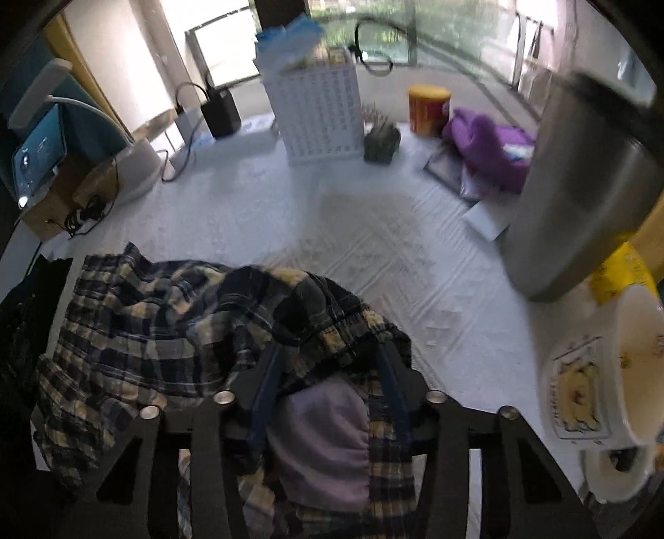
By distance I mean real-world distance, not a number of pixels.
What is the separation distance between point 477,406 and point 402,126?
347mm

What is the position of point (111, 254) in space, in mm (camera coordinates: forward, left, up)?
(267, 315, 41)

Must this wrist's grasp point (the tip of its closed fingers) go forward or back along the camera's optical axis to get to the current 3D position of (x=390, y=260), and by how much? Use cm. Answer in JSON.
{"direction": "forward", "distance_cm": 6.5}

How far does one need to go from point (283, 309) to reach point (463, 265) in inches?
5.56

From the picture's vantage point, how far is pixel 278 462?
110 millimetres

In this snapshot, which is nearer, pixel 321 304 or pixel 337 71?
pixel 321 304

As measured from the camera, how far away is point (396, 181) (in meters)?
0.240

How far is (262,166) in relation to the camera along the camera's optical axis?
0.298 metres

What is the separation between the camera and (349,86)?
19.8cm

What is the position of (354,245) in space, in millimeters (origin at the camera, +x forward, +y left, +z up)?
(207, -20, 31)

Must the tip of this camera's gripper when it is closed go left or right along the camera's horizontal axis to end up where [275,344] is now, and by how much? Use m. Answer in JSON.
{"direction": "left", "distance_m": 0.025}

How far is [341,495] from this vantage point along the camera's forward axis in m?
0.100

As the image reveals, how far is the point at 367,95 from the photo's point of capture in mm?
407

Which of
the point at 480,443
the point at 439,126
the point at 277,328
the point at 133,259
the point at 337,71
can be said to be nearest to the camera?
the point at 480,443

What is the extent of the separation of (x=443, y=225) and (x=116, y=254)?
0.409 metres

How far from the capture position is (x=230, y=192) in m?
0.280

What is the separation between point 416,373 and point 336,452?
6.8 centimetres

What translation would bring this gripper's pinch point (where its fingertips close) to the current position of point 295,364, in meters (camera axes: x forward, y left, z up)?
(0.001, 0.020, -0.007)

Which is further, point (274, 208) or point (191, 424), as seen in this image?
point (274, 208)

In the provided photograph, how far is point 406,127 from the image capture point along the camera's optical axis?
0.979ft

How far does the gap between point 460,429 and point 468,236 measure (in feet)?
0.574

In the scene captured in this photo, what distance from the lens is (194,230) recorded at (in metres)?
0.257

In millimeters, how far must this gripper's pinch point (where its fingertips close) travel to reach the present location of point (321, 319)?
19

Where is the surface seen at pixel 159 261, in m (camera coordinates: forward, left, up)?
(0.235, 0.187, 0.024)

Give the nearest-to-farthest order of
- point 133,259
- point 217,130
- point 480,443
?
point 480,443, point 133,259, point 217,130

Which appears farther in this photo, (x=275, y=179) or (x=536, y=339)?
(x=275, y=179)

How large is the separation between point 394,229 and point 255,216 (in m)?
0.138
